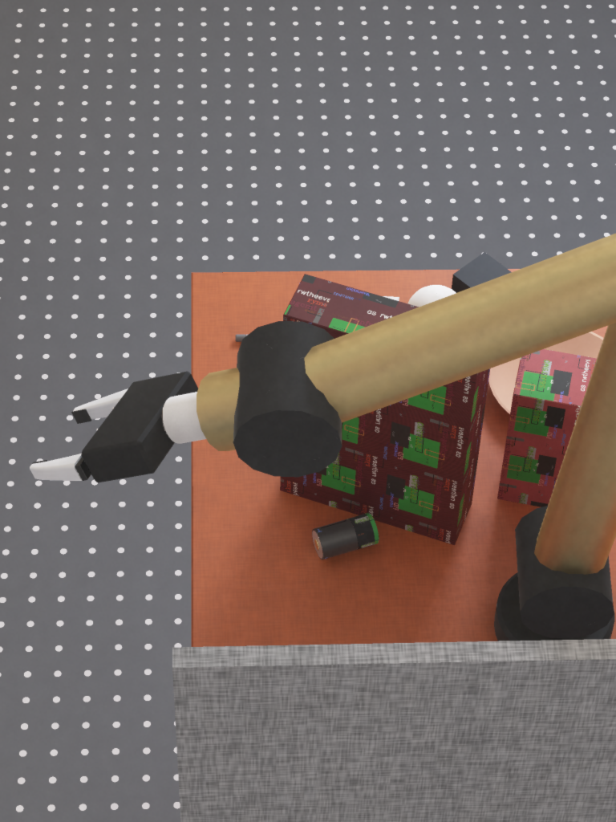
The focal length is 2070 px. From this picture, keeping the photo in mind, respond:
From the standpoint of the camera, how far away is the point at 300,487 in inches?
84.69

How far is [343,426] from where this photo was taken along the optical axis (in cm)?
204.9

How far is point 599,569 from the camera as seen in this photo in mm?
1945

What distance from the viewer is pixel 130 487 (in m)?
3.251

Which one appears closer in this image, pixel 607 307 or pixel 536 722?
pixel 607 307

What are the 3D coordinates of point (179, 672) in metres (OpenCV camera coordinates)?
(-0.108, 0.219, 1.733)

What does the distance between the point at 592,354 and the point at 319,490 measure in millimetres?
362

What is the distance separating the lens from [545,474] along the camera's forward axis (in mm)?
2119

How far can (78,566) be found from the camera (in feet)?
10.346

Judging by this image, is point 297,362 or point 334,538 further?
point 334,538

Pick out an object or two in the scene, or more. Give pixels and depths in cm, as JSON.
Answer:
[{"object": "battery", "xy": [345, 536], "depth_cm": 209.6}]

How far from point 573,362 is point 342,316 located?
25.8 centimetres

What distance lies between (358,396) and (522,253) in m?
1.954

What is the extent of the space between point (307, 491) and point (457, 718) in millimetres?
412

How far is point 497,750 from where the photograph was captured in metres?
1.852

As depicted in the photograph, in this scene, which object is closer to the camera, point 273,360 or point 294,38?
point 273,360

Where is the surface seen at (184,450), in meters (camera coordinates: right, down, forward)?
(-0.196, 0.063, 3.300)

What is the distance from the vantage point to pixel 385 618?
2.070m
